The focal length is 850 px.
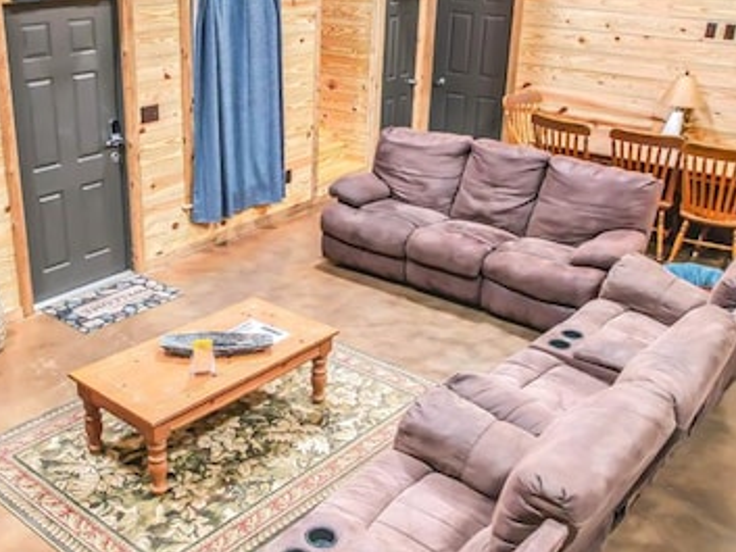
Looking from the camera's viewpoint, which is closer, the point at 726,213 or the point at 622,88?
the point at 726,213

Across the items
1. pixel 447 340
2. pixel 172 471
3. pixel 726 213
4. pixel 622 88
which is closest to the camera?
pixel 172 471

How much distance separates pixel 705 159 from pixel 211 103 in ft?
10.6

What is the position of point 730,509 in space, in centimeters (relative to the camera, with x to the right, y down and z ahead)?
(147, 95, 368)

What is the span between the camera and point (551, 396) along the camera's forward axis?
3591mm

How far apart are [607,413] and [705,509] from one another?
52.8 inches

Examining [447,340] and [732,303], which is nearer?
[732,303]

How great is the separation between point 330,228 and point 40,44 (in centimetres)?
220

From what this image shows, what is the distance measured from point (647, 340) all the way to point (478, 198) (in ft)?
6.21

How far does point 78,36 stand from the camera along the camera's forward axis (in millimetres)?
4846

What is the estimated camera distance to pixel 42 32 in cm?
464

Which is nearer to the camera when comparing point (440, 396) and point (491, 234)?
point (440, 396)

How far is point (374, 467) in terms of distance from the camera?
311cm

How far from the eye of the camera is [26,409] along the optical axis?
4062 mm

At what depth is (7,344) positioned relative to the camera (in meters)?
4.66

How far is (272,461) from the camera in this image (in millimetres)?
3765

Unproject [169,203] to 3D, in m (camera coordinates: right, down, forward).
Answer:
(-1.36, -0.50, 5.75)

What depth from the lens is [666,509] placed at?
3.65 metres

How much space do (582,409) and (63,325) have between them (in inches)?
129

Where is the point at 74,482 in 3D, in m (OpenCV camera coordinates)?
(-1.25, 0.88, 3.53)

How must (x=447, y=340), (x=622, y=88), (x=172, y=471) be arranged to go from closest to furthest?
(x=172, y=471), (x=447, y=340), (x=622, y=88)

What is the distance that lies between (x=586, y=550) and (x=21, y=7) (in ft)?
12.7

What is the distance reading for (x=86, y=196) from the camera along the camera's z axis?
17.1 feet
